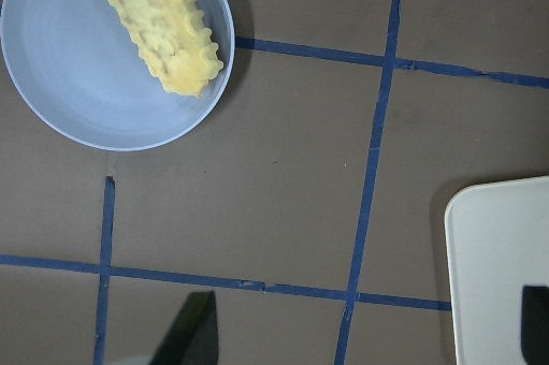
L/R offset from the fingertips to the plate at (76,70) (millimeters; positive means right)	-241
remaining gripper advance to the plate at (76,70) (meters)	0.301
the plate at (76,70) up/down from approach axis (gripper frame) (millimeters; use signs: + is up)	69
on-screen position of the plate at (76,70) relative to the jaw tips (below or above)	above
